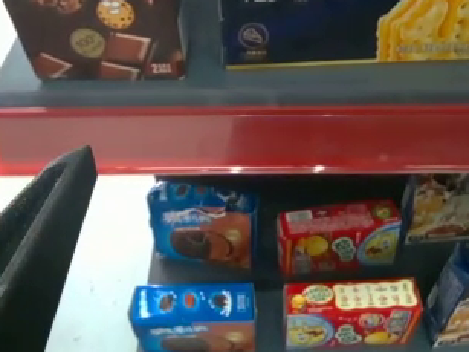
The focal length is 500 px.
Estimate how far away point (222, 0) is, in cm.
25.7
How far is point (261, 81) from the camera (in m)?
0.281
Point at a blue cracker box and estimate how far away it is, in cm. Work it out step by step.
Location: (193, 320)
Edges: (130, 322), (254, 319)
Apparent span = √((254 - 130)² + (322 - 319)²) = 124 px
Real span ≈ 13.1 cm
Depth = focal length · real span / apparent span = 500 · 13.1 / 124 = 52.8 cm
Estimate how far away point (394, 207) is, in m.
0.612
